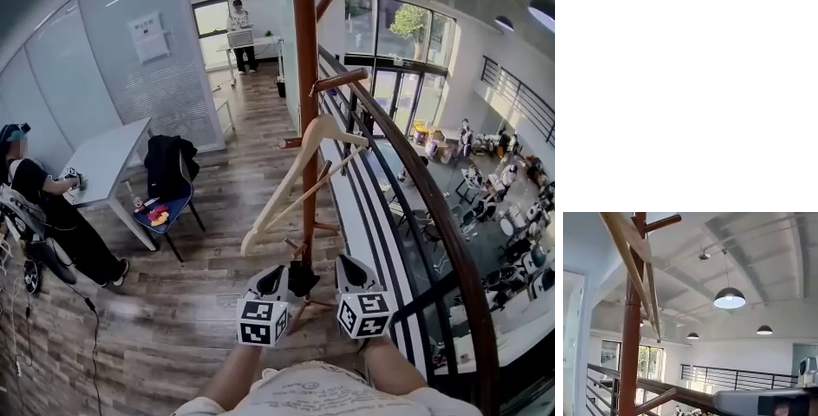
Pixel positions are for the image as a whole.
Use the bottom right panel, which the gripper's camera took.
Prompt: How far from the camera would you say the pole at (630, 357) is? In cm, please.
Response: 23.0 centimetres

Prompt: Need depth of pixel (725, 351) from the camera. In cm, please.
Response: 620.0 centimetres

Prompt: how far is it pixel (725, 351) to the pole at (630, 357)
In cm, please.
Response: 633.7 centimetres

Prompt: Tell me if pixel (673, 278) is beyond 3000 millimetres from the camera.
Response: Yes

